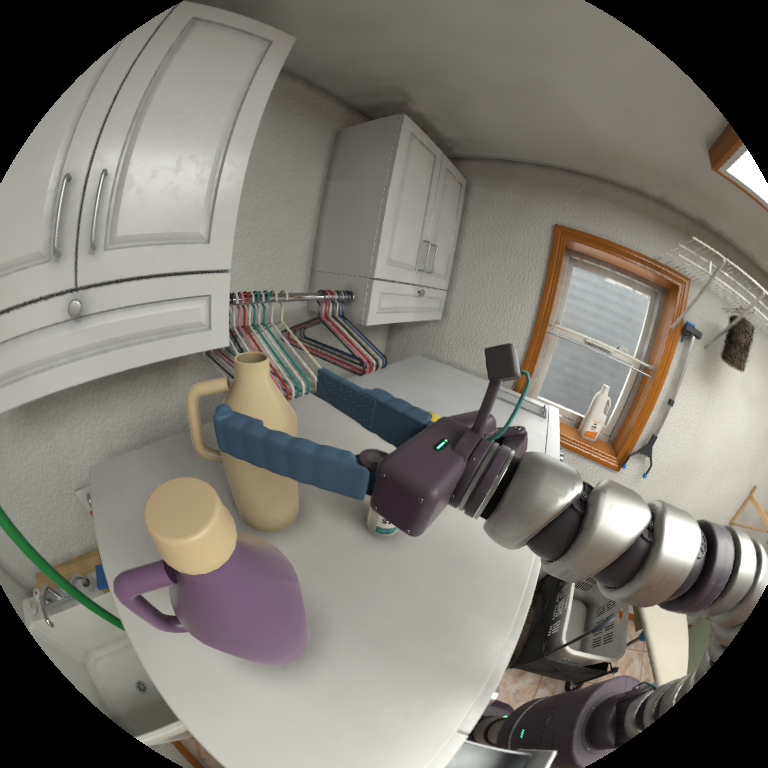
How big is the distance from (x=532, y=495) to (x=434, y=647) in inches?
10.95

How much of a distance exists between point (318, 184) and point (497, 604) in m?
1.245

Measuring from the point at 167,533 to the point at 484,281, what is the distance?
4.316 ft

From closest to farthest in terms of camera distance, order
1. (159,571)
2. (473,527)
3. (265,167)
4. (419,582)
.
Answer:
1. (159,571)
2. (419,582)
3. (473,527)
4. (265,167)

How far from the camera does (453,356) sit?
4.309 feet

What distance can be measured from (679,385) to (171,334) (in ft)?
5.579

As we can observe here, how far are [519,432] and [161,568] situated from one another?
31.9 centimetres

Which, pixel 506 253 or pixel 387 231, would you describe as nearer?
pixel 387 231

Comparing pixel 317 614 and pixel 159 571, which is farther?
pixel 317 614

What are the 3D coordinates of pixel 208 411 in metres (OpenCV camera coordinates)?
(-0.606, 0.095, 0.757)

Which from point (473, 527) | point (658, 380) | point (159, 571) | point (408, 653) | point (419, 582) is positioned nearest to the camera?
point (159, 571)

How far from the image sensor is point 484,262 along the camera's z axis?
1.090 metres

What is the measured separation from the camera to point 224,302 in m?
0.421

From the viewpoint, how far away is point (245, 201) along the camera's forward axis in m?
0.581

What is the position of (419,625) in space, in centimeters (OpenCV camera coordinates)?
(4.7, 32.2, 24.0)

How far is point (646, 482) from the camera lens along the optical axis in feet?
2.566

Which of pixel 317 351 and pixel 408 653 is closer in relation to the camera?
pixel 408 653

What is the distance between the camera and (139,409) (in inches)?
21.06

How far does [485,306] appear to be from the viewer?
1.149 m

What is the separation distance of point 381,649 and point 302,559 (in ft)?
0.575

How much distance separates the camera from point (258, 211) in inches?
24.92

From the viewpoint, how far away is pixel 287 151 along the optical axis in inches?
23.01

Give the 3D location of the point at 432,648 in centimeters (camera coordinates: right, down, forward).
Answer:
(6.2, 33.9, 20.7)
